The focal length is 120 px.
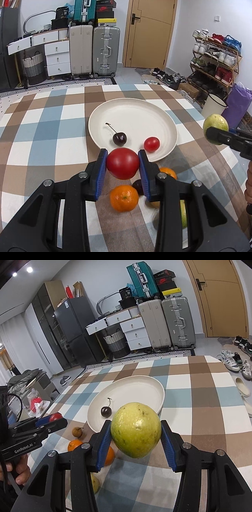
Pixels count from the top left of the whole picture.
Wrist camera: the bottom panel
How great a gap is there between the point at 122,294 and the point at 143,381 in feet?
6.13

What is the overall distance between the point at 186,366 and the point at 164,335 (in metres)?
1.46

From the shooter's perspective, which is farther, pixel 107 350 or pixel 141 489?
pixel 107 350

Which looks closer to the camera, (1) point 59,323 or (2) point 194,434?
(2) point 194,434

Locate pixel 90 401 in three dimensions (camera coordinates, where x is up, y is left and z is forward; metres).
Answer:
(-0.055, 0.131, 0.418)

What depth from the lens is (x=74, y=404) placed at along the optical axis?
0.45m

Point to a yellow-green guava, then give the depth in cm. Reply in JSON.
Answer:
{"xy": [136, 437], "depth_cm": 9.0}

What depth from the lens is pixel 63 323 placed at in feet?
6.66

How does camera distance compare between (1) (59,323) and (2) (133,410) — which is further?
(1) (59,323)

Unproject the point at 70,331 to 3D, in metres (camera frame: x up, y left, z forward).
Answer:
(1.148, 1.178, 2.129)

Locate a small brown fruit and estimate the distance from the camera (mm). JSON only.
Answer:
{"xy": [77, 431], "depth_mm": 281}

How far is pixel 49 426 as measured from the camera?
0.17 metres

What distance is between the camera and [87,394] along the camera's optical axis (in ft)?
1.54

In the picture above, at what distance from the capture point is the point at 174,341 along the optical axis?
62.54 inches

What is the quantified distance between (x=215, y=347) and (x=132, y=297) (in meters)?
1.47

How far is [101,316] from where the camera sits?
6.310ft

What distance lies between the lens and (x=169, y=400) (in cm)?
27.6

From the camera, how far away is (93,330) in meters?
1.93

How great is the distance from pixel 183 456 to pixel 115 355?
2.23m
